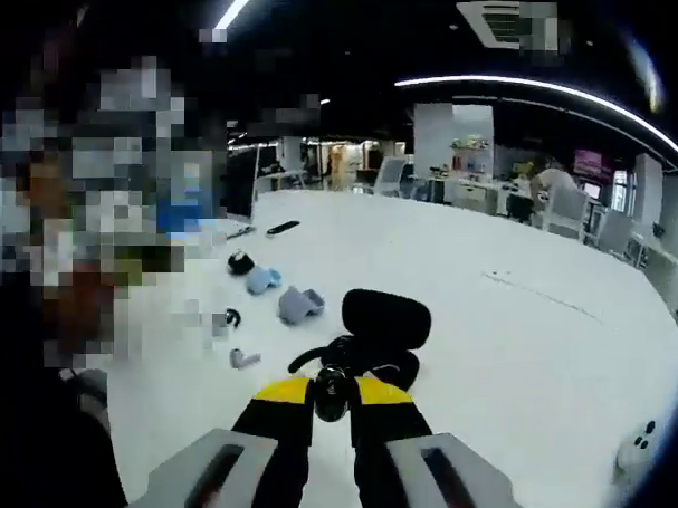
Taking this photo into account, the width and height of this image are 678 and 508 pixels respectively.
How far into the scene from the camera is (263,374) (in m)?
0.209

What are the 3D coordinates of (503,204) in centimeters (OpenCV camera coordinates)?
(236.3, -74.2, 275.6)

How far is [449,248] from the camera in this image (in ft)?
1.654

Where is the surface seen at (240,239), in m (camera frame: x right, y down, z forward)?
(-0.275, -0.043, 0.623)

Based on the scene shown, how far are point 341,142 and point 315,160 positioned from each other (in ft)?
2.359

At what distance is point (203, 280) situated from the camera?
40.4 centimetres

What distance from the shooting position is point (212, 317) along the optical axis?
296mm

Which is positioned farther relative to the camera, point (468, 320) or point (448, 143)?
point (448, 143)

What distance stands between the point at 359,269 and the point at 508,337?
277 millimetres

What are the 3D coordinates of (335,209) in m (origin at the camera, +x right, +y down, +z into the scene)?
(-0.013, -0.179, 0.936)

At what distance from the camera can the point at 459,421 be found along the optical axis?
0.473 feet

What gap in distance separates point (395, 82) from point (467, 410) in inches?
181.64

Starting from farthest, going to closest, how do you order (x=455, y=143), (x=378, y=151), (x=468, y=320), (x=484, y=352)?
(x=378, y=151) > (x=455, y=143) > (x=468, y=320) > (x=484, y=352)

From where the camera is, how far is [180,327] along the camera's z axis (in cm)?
27.1

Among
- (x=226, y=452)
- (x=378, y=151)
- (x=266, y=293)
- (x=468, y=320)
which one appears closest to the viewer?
(x=226, y=452)

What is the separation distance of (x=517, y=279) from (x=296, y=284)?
1.354 feet

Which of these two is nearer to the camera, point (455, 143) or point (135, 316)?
point (135, 316)

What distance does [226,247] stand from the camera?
571 millimetres

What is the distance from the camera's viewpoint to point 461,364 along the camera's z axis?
205 millimetres

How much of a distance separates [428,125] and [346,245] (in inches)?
193.51

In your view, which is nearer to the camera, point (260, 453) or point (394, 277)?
point (260, 453)

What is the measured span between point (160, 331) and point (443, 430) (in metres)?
0.371

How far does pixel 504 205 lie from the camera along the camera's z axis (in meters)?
2.749
